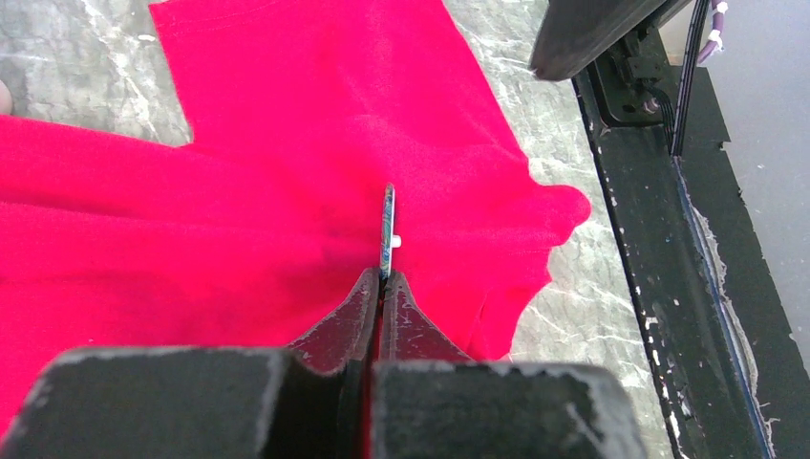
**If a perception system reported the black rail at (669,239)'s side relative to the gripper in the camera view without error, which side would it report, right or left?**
Right.

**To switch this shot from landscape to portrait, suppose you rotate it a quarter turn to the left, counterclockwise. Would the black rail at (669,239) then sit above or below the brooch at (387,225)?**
Above.

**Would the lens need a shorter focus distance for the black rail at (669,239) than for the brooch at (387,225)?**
No.

